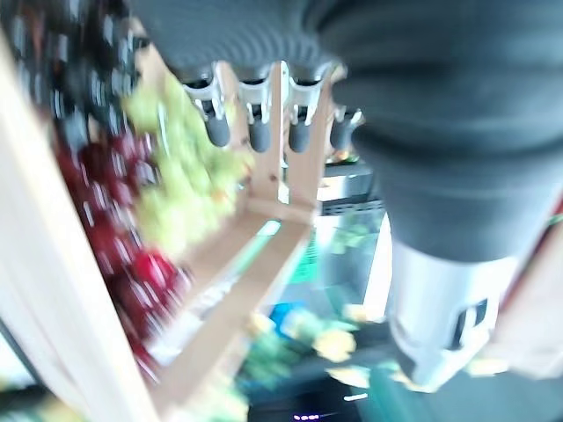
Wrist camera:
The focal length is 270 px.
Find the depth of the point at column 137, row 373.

14 cm.

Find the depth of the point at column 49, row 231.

9 cm.

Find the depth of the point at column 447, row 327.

8 cm.

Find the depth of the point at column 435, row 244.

7 cm.

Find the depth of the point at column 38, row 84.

13 cm.

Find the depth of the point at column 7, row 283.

12 cm.

